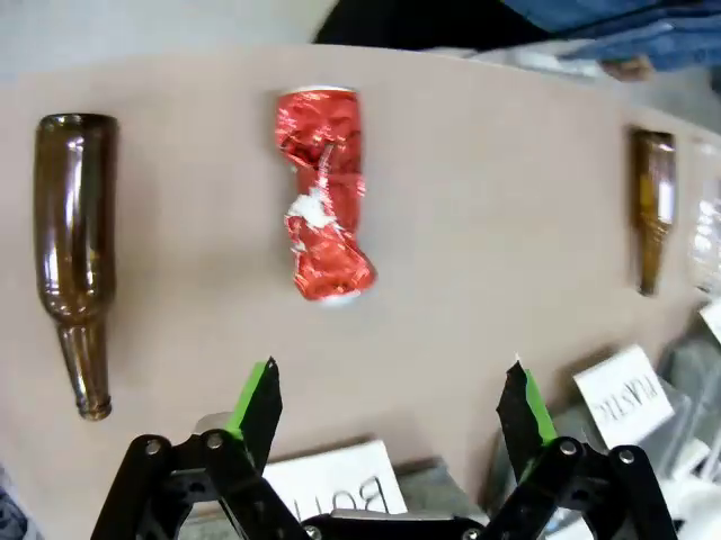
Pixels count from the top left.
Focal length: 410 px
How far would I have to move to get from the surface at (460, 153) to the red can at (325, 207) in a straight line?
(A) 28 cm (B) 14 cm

(B)

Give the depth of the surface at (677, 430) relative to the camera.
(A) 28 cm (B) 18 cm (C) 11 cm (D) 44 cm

(D)

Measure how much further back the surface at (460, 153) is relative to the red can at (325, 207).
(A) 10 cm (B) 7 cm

(B)

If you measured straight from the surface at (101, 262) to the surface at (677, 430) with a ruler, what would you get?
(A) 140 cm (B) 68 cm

(B)

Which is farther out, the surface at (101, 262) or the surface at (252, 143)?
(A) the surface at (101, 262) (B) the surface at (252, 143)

(B)

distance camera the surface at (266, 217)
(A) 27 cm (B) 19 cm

(A)

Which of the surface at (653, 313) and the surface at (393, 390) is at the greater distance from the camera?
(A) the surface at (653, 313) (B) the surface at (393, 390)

(A)

